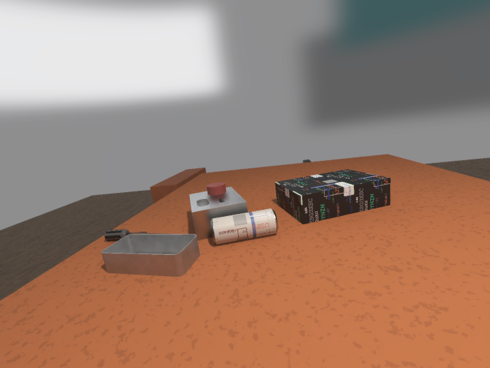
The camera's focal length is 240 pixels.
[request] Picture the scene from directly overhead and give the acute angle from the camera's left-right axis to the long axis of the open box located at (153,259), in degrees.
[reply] 15
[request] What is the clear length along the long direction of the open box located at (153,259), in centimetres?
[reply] 15.9
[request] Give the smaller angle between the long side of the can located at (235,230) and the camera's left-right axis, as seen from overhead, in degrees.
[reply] 8
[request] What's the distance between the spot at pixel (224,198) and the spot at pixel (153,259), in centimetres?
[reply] 22.5
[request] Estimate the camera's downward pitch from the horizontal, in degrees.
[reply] 13
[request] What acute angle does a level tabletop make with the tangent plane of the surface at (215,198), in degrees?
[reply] 2
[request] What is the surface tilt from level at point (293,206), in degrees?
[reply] 90
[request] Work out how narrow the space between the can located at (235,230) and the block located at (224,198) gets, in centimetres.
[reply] 0.6
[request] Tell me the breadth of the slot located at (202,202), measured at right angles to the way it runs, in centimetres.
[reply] 2.7
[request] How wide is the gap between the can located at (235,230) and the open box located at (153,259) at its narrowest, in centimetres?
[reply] 3.1
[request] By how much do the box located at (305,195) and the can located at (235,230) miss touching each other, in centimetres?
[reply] 6.4
